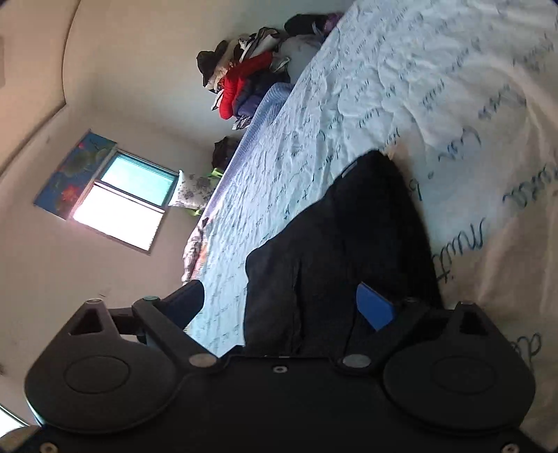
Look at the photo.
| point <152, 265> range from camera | 2.29m |
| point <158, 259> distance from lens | 2.35m |
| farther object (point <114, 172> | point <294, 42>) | point <114, 172> |
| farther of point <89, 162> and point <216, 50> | point <89, 162> |
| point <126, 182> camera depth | 2.58m |
